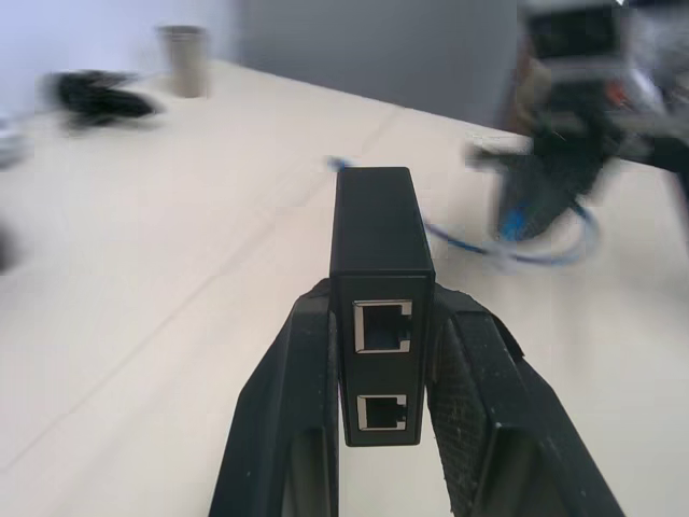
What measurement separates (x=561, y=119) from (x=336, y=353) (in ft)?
0.730

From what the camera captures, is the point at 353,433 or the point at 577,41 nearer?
the point at 353,433

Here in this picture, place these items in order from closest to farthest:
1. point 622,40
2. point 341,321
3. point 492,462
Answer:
point 492,462 → point 341,321 → point 622,40

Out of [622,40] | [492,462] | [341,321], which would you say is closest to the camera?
[492,462]

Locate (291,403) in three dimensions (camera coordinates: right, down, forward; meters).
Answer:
(-0.008, 0.021, 0.061)

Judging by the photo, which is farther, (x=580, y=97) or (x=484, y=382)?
(x=580, y=97)

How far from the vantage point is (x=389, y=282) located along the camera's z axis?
0.080 metres

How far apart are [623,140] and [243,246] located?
32.4 cm

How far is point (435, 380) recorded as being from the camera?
8.4cm

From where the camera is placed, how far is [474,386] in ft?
0.207

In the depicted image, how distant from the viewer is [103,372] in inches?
12.06

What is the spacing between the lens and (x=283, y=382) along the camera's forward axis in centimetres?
6.4

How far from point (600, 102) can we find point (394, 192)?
0.599ft

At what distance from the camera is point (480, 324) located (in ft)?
0.244

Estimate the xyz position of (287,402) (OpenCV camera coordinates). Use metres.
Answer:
(-0.009, 0.021, 0.061)

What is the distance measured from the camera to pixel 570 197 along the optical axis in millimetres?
249

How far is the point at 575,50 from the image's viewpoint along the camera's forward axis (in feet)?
0.738

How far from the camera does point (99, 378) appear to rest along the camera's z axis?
30.2 centimetres

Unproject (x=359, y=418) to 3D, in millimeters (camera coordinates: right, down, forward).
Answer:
(3, 37, 98)

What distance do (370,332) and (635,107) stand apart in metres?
0.224

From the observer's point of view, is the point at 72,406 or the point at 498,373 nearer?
the point at 498,373

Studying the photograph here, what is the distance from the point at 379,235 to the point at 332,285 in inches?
0.64

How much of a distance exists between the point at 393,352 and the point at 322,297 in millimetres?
19
